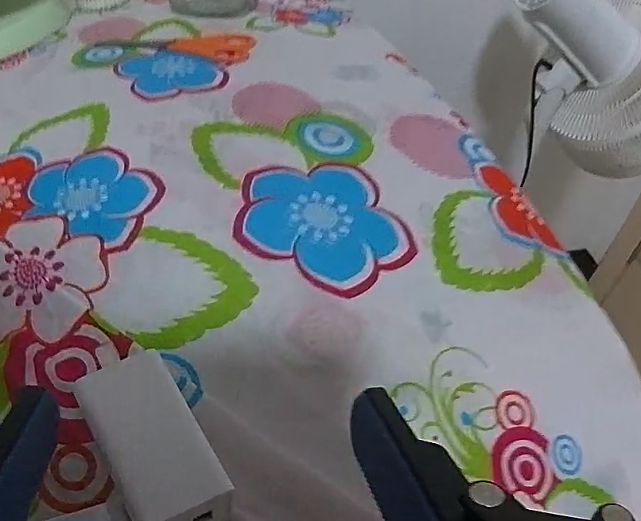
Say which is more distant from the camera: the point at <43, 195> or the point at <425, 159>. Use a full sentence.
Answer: For the point at <43, 195> versus the point at <425, 159>, the deeper object is the point at <425, 159>.
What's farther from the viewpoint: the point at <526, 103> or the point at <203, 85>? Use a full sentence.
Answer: When the point at <526, 103> and the point at <203, 85> are compared by camera distance, the farther is the point at <526, 103>.
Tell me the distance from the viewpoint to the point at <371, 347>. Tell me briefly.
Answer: The scene depth at the point at <371, 347> is 17.9 centimeters.
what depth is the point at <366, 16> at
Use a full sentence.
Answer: The estimated depth of the point at <366, 16> from the camera is 57.2 centimeters.
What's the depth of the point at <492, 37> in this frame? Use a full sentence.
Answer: The distance between the lens and the point at <492, 37> is 64.7 centimeters.
